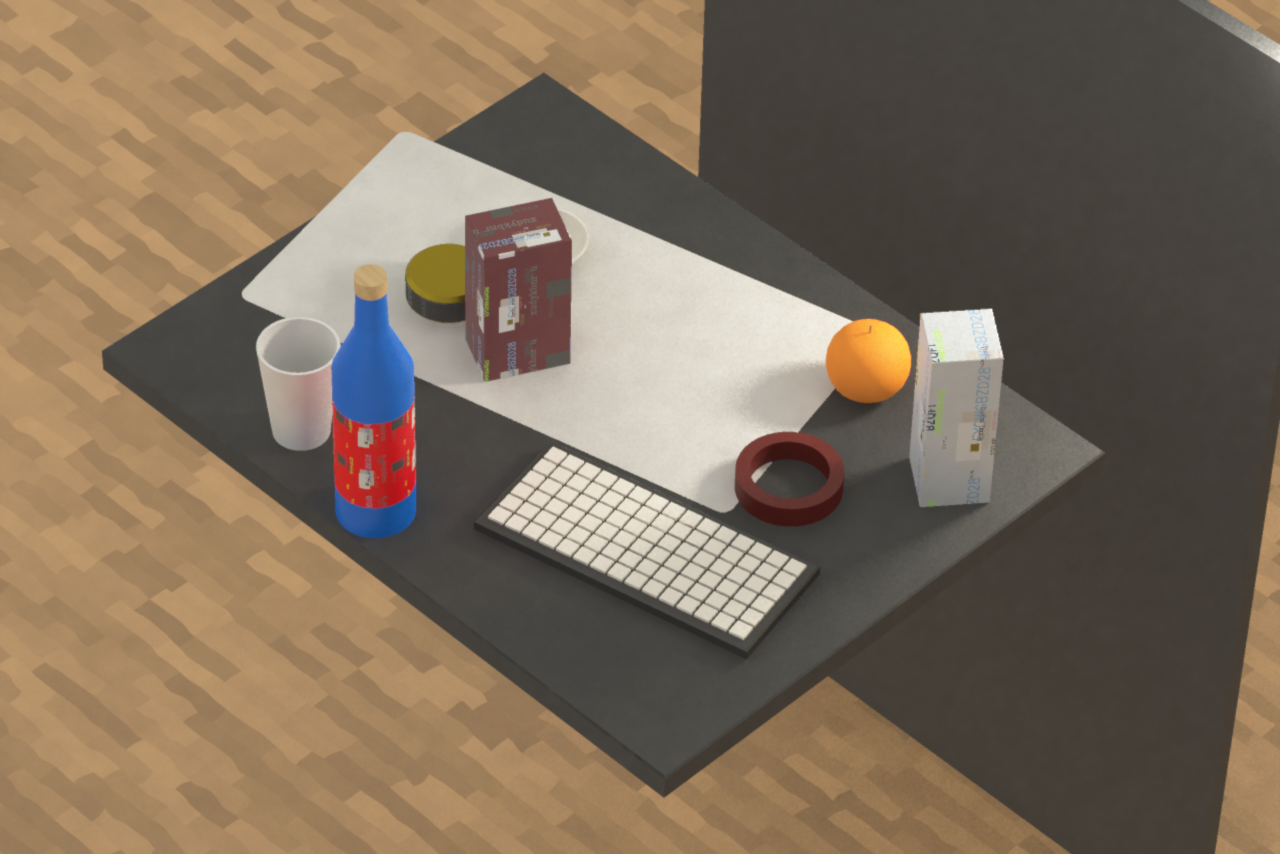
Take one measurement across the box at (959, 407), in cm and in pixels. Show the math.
Actual span ≈ 7.9 cm
Opposite edges: (914, 404), (997, 411)
Apparent span = sqrt((997 - 914)^2 + (411 - 404)^2) = 83 px
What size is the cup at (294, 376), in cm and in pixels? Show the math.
Actual span ≈ 12.6 cm
Opposite edges: (286, 447), (301, 317)
Apparent span = sqrt((301 - 286)^2 + (447 - 317)^2) = 131 px
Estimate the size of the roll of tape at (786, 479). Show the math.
Actual span ≈ 10.2 cm
Opposite edges: (735, 479), (843, 479)
Apparent span = 843 - 735 = 108 px
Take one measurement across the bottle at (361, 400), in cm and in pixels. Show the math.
Actual span ≈ 7.5 cm
Opposite edges: (332, 402), (414, 399)
Apparent span = sqrt((414 - 332)^2 + (402 - 399)^2) = 82 px
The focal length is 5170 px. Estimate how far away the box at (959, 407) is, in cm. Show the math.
Distance = focal length * actual span / apparent span = 5170 * 7.9 / 83 = 492.1 cm
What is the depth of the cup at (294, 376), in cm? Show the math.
Distance = focal length * actual span / apparent span = 5170 * 12.6 / 131 = 497.3 cm
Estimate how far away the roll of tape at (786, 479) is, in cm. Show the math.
Distance = focal length * actual span / apparent span = 5170 * 10.2 / 108 = 488.3 cm
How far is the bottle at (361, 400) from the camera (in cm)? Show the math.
Distance = focal length * actual span / apparent span = 5170 * 7.5 / 82 = 472.9 cm
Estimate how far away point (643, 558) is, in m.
4.816
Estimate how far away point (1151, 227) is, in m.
5.138
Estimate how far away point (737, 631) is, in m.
4.748
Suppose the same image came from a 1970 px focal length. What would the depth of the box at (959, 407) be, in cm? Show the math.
Distance = focal length * actual span / apparent span = 1970 * 7.9 / 83 = 187.5 cm
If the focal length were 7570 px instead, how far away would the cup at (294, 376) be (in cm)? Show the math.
Distance = focal length * actual span / apparent span = 7570 * 12.6 / 131 = 728.1 cm
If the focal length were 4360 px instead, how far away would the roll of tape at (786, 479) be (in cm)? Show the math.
Distance = focal length * actual span / apparent span = 4360 * 10.2 / 108 = 411.8 cm
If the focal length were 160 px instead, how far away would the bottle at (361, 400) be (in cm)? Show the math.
Distance = focal length * actual span / apparent span = 160 * 7.5 / 82 = 14.6 cm
